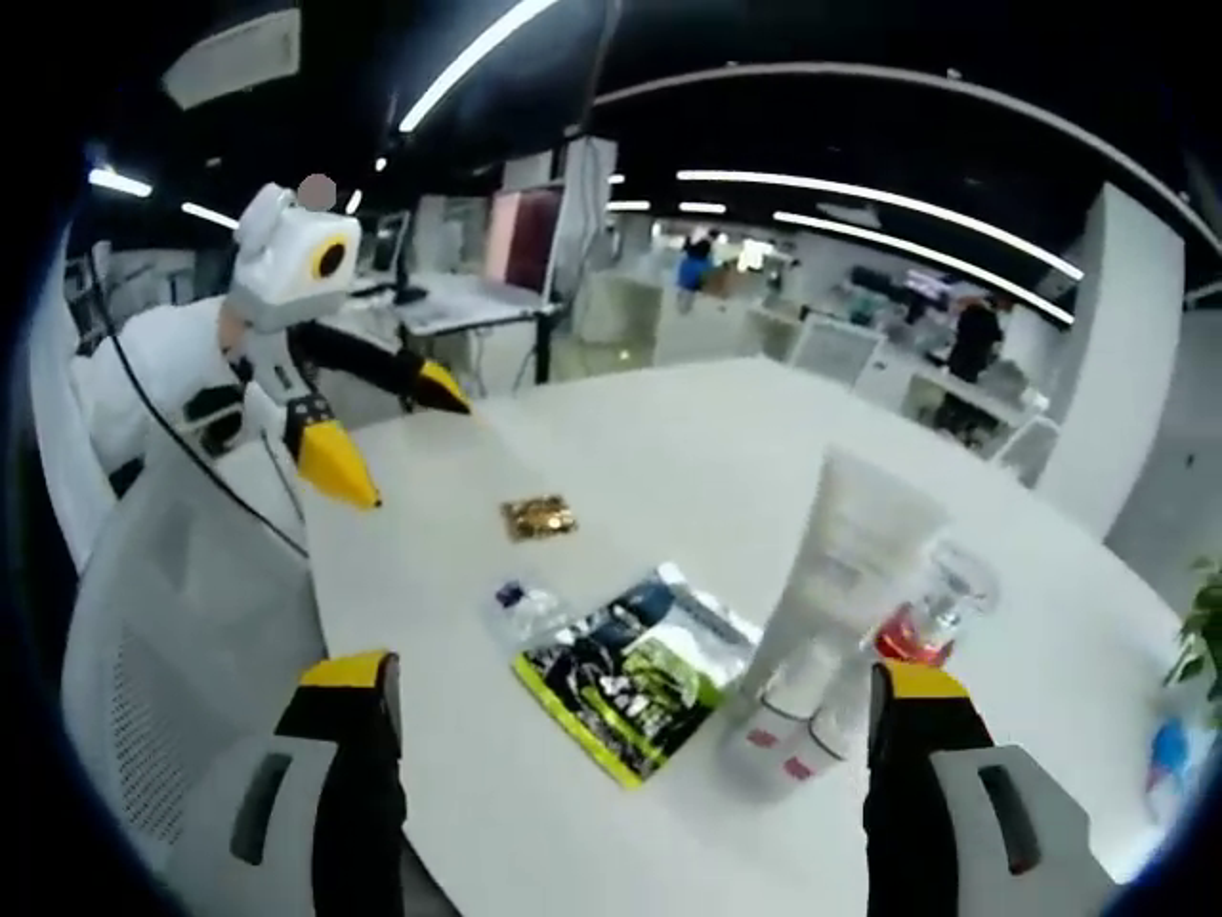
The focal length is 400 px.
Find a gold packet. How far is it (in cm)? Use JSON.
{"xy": [541, 516], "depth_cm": 38.8}
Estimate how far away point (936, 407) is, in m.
2.551
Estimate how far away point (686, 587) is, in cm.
32.9
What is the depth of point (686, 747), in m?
0.207
